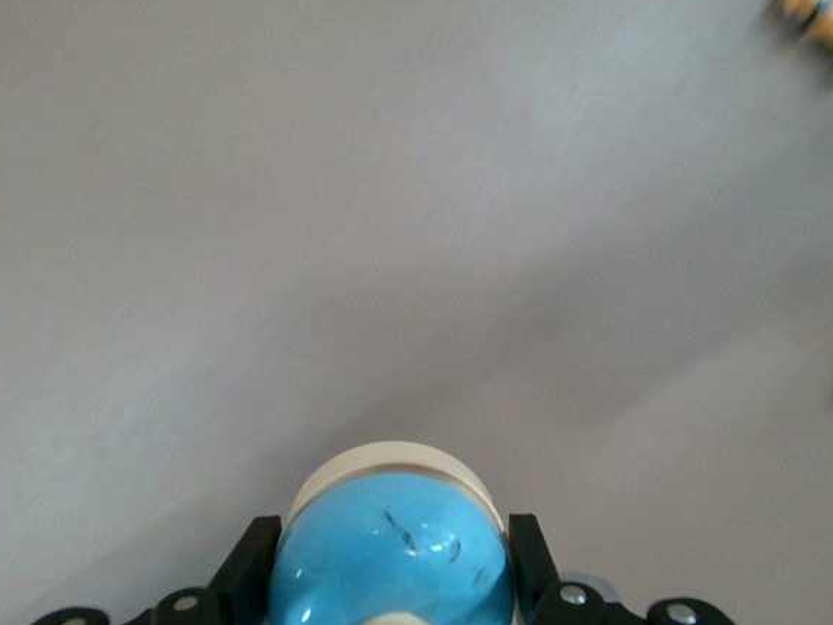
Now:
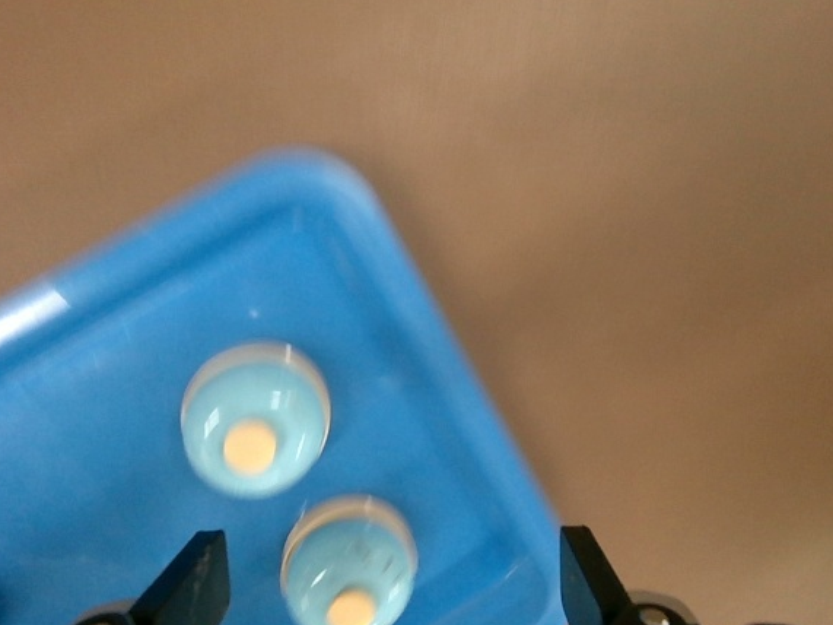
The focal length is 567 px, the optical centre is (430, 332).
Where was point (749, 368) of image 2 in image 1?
out of view
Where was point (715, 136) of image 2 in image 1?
[614, 532]
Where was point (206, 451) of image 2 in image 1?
out of view
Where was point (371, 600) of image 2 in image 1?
out of view
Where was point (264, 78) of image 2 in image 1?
[172, 524]
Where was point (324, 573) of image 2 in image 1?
out of view
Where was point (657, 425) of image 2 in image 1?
out of view
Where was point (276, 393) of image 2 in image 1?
out of view
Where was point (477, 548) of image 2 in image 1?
out of view
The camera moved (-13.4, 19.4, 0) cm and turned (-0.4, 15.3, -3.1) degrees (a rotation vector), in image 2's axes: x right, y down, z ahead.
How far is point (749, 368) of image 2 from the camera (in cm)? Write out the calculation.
In image 1: out of view, so can't triangulate
Depth: about 31.2 cm
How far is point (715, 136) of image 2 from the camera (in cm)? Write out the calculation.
In image 1: (614, 532)
Lens distortion: small
With the camera's turn undone = (614, 532) rotated by (0.4, -15.3, 3.1) degrees = (446, 524)
Shift in y = 524 - 136 = 388 px
Pixels from centre = 524 - 332 = 192 px
Depth = (focal length * move down - pixels from centre * move ahead) / shift = (567 * 19.4 - 192 * 0) / 388 = (10999.8 - 0) / 388 = 10999.8 / 388 = 28.3 cm
